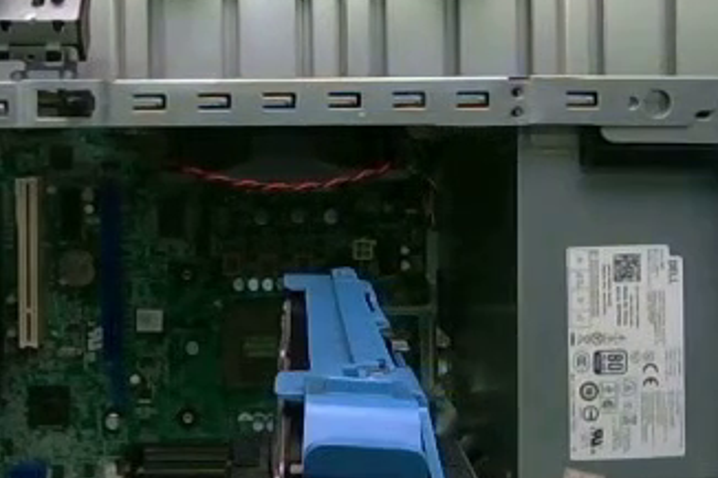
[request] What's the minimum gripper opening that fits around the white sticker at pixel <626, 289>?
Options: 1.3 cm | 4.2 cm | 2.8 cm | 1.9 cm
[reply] 4.2 cm
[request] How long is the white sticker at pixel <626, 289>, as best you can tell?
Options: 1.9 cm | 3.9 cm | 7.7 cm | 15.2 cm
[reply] 7.7 cm
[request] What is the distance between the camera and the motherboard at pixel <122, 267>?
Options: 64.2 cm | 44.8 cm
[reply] 44.8 cm
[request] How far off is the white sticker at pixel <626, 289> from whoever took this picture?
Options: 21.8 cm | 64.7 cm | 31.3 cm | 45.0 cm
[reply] 31.3 cm
